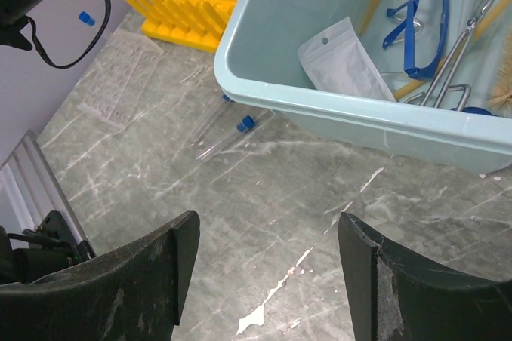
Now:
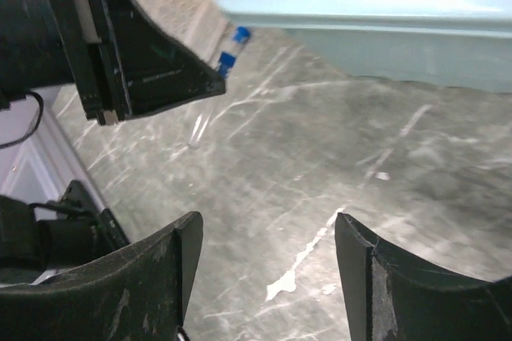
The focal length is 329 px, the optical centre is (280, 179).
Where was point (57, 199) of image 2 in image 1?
[33, 228]
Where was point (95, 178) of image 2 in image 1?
[75, 210]
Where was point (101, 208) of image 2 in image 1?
[79, 240]
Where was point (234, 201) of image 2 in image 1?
[213, 239]
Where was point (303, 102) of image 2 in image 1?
[280, 157]
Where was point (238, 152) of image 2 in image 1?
[219, 196]
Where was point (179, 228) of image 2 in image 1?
on the gripper
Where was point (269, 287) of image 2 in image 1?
[240, 320]
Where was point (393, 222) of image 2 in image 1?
hidden
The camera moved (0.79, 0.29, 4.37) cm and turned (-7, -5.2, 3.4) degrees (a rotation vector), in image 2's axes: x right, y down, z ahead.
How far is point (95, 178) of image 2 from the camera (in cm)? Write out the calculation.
In image 1: (75, 210)
Lens distortion: small
Without the rotation = (75, 210) rotated by (7, 5.2, -3.4) degrees = (116, 180)
Shift in x = 116 − 95 = 21 px
Pixels from centre = 116 − 280 = -164 px
Depth = (focal length × move right − pixels from centre × move ahead) ÷ shift = (329 × 0.79 − (-164) × 4.37) ÷ 21 = (259.91 − (-716.68)) ÷ 21 = 976.59 ÷ 21 = 46.5 cm
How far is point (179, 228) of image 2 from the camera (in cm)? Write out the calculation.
In image 1: it moves with the camera, so can't triangulate
Depth ≈ 11.7 cm
